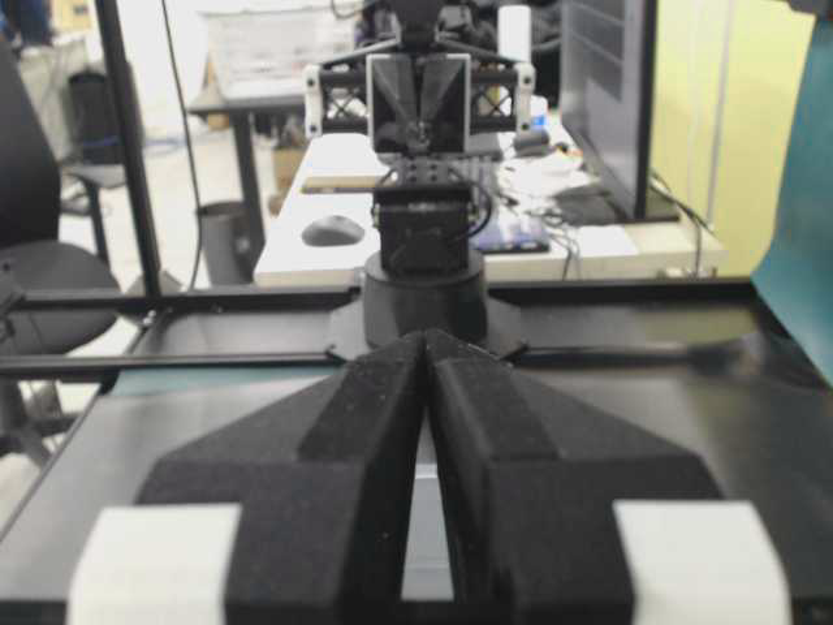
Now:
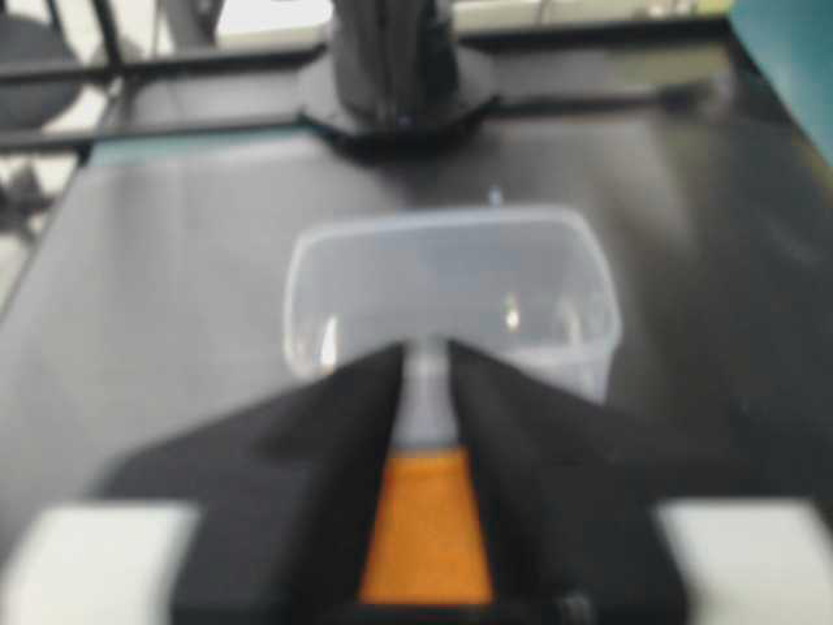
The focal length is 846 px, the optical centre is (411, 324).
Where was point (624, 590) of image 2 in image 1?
on the gripper
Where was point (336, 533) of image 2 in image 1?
on the gripper
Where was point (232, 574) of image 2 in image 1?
on the gripper
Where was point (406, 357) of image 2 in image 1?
on the gripper
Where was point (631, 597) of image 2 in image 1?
on the gripper
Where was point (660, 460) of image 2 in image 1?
on the gripper
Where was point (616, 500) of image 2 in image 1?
on the gripper
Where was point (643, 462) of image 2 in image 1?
on the gripper
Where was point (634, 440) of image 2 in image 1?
on the gripper
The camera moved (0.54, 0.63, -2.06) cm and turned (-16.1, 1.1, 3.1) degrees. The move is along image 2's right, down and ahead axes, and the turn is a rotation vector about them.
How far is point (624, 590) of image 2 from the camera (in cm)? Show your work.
Same point in image 1: it moves with the camera, so can't triangulate
Depth ≈ 7.2 cm
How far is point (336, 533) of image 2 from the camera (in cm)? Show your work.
Same point in image 1: it moves with the camera, so can't triangulate
Depth ≈ 7.9 cm
